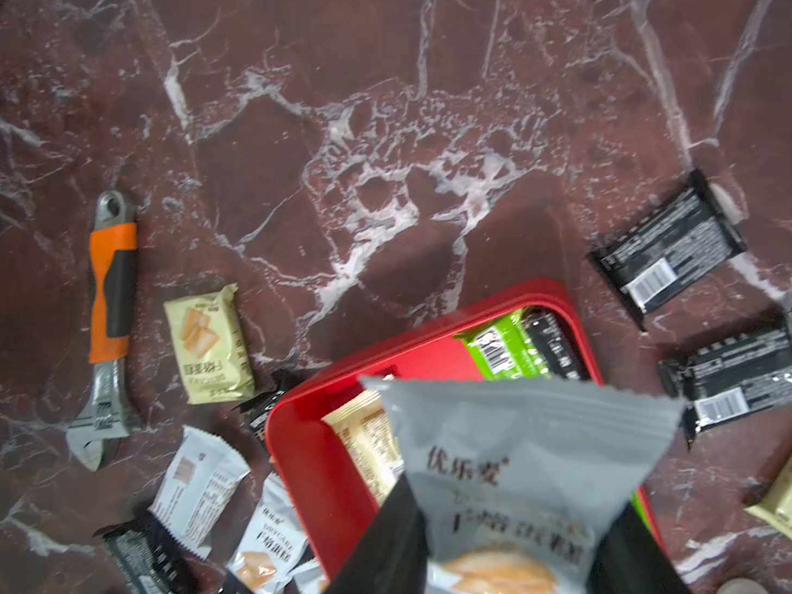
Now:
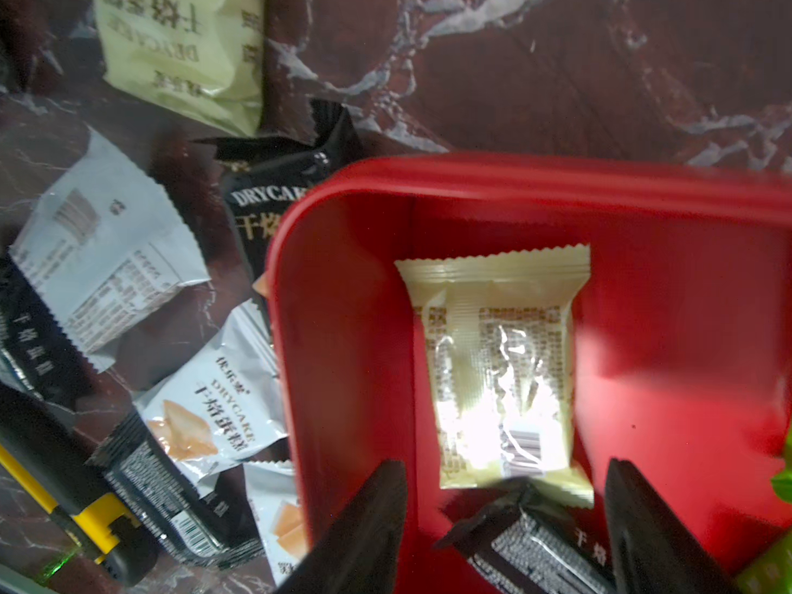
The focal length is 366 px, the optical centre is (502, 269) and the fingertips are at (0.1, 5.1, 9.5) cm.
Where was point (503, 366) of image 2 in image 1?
[378, 440]
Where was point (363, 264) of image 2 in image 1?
[310, 426]
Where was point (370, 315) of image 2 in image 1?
[320, 448]
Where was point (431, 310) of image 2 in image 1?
[343, 431]
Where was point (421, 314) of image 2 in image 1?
[340, 435]
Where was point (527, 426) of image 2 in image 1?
[399, 461]
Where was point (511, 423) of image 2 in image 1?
[392, 464]
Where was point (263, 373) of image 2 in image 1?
[287, 508]
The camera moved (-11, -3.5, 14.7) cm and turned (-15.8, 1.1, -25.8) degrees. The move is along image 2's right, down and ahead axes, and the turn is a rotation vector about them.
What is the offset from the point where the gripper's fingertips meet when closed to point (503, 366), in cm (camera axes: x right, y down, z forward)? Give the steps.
Match in image 1: (378, 440)
Lens distortion: small
Corrected for the turn = (378, 440) rotated by (15.8, -1.1, 25.8) degrees = (341, 266)
Disparity in x = 341 - 503 = -162 px
Pixels from centre = 341 - 502 = -161 px
Depth = (focal length × move right - pixels from centre × move ahead) / disparity = (366 × (-11) - (-161) × 14.7) / (-162) = (-4026 - (-2366.7)) / (-162) = -1659.3 / (-162) = 10.2 cm
Right of the camera ≈ 0.0 cm
Down from the camera ≈ 2.5 cm
Offset = (right, down, depth) - fingertips = (0.0, 2.5, 10.2) - (0.1, 5.1, 9.5) = (-0.1, -2.6, 0.7) cm
Between the fingers? no
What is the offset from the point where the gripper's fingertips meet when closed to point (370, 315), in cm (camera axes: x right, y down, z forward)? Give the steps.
Match in image 1: (320, 448)
Lens distortion: small
Corrected for the turn = (320, 448) rotated by (15.8, -1.1, 25.8) degrees = (287, 249)
Disparity in x = 287 - 370 = -83 px
Pixels from centre = 287 - 502 = -215 px
Depth = (focal length × move right - pixels from centre × move ahead) / disparity = (366 × (-11) - (-215) × 14.7) / (-83) = (-4026 - (-3160.5)) / (-83) = -865.5 / (-83) = 10.4 cm
Right of the camera = (x - centre x) × depth / focal length = (370 - 502) × 10.4 / 366 = -3.8 cm
Down from the camera = (y - centre y) × depth / focal length = (315 - 269) × 10.4 / 366 = 1.3 cm
Offset = (right, down, depth) - fingertips = (-3.8, 1.3, 10.4) - (0.1, 5.1, 9.5) = (-3.9, -3.8, 0.9) cm
Between the fingers? no
